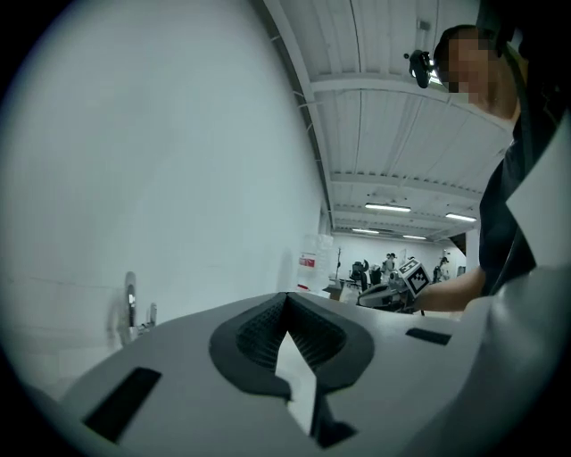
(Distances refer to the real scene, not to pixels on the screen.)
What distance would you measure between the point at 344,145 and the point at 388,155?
807 mm

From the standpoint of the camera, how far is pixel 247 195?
722 millimetres

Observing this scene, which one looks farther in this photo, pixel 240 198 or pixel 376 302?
pixel 240 198

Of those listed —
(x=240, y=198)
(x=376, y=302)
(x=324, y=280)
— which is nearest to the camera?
(x=376, y=302)

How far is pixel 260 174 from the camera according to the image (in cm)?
81.0

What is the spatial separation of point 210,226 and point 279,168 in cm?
75.6

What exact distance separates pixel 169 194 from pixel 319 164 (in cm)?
266.9

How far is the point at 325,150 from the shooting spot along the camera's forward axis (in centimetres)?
191.1

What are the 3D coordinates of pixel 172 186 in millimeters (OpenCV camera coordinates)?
(-367, -133, 355)

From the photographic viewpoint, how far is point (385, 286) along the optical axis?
325mm

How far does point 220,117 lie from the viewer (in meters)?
0.47

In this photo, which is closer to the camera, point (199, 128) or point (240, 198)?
point (199, 128)

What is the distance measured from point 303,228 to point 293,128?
1247 mm

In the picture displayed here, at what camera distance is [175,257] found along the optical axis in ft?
1.25

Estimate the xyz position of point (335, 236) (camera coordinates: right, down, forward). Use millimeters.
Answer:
(2297, 390, 6097)

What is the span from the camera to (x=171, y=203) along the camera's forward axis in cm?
36.1

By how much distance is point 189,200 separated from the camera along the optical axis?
1.379 feet

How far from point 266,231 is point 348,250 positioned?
5677 mm

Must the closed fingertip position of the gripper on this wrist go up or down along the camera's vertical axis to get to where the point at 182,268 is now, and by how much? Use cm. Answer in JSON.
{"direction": "down", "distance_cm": 9.1}

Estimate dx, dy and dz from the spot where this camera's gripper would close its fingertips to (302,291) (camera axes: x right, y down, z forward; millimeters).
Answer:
(129, 458, 911)

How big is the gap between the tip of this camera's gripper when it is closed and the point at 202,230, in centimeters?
50.1

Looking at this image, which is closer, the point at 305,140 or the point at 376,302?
the point at 376,302

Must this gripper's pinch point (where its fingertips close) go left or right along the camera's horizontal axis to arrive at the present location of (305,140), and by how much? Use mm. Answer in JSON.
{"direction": "right", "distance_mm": 263}

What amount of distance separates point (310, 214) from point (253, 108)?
1683 mm

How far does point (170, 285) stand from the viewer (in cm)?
35.9

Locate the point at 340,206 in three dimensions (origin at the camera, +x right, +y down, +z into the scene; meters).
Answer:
(1.906, -0.739, 4.510)

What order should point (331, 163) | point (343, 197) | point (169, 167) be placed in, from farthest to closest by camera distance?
point (343, 197) → point (331, 163) → point (169, 167)
